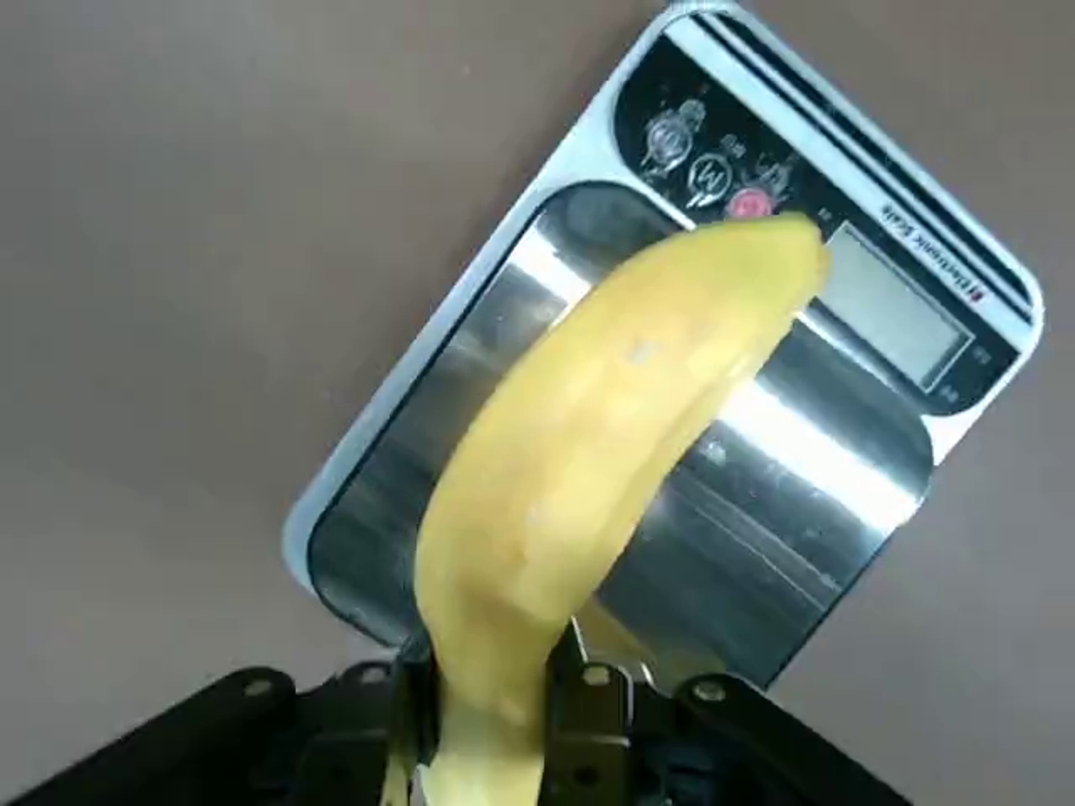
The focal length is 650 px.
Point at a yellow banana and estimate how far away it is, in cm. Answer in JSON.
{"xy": [590, 487], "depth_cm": 12.6}
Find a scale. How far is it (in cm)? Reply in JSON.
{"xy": [872, 304], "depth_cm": 18.2}
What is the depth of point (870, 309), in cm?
18.2
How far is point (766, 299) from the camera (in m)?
0.127
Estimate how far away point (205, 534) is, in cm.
21.3
